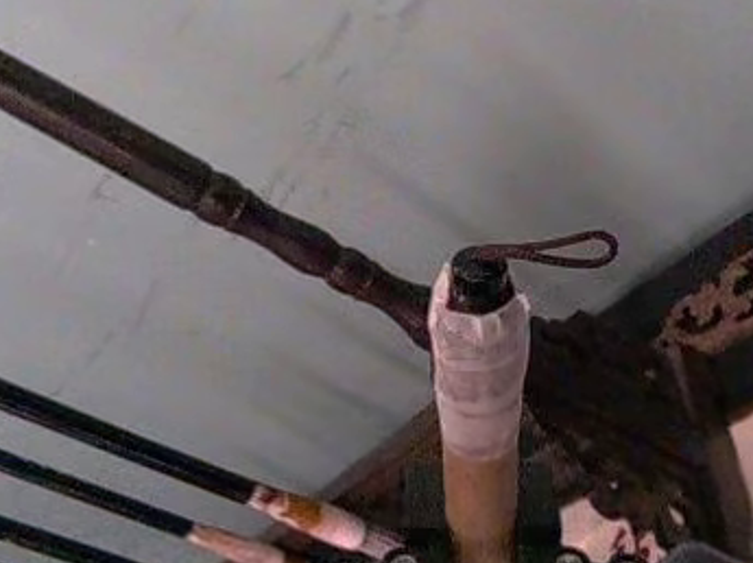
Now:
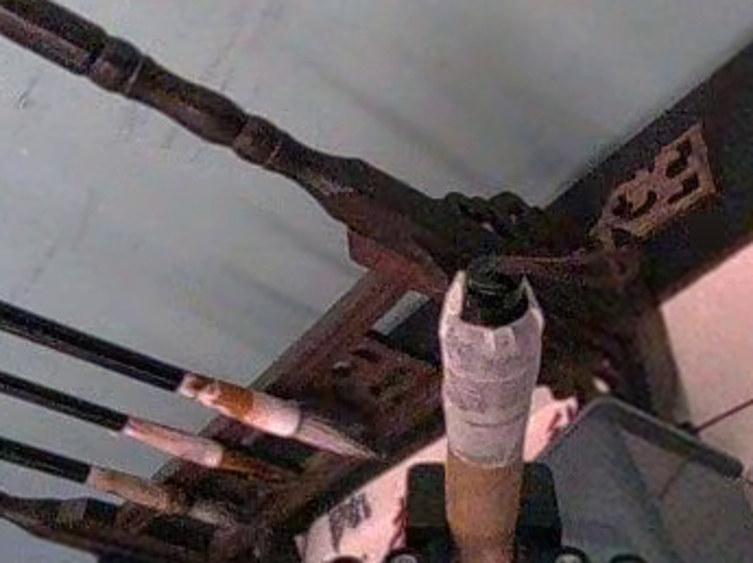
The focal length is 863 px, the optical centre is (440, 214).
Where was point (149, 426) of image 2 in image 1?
[212, 532]
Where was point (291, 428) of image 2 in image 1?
[357, 542]
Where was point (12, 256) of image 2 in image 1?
[69, 339]
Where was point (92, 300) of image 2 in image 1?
[144, 383]
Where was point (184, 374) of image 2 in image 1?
[254, 486]
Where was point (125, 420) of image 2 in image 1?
[190, 526]
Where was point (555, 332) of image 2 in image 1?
[630, 460]
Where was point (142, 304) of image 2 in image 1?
[193, 388]
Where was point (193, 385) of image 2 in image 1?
[262, 498]
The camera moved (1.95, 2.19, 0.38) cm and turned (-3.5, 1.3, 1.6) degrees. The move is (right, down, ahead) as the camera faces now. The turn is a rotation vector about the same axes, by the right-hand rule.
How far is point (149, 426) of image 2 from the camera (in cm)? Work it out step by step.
In image 1: (212, 532)
Lens distortion: small
With the camera's turn undone = (212, 532) rotated by (3.5, -1.3, -1.6) degrees = (204, 481)
Shift in x = 204 − 149 = 55 px
Pixels from centre = 204 − 440 = -236 px
Depth = (focal length × move right − pixels from centre × move ahead) ÷ shift = (863 × 1.95 − (-236) × 0.38) ÷ 55 = (1682.85 − (-89.68)) ÷ 55 = 1772.53 ÷ 55 = 32.2 cm
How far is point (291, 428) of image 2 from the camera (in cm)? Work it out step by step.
In image 1: (357, 542)
Lens distortion: small
With the camera's turn undone = (357, 542) rotated by (3.5, -1.3, -1.6) degrees = (347, 486)
Shift in y = 486 − 428 = 58 px
Pixels from centre = 486 − 214 = 272 px
Depth = (focal length × move down − pixels from centre × move ahead) ÷ shift = (863 × 2.19 − 272 × 0.38) ÷ 58 = (1889.97 − 103.36) ÷ 58 = 1786.61 ÷ 58 = 30.8 cm
